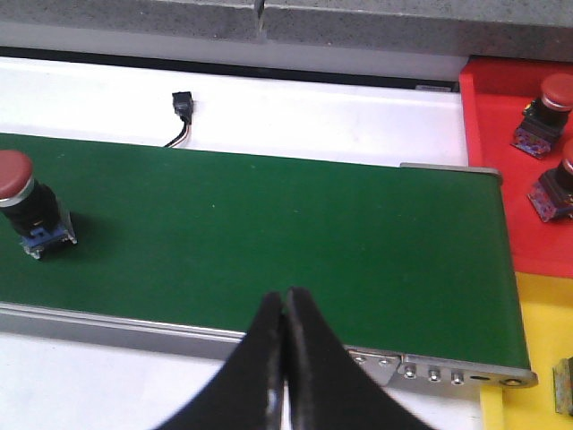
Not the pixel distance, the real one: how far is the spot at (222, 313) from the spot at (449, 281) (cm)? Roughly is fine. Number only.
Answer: 15
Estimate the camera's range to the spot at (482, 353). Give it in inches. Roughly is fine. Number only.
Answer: 11
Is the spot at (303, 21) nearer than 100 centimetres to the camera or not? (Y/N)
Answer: Y
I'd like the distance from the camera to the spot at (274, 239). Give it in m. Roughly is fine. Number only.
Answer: 0.32
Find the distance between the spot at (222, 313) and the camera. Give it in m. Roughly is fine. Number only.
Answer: 0.29
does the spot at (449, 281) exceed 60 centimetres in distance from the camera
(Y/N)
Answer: N
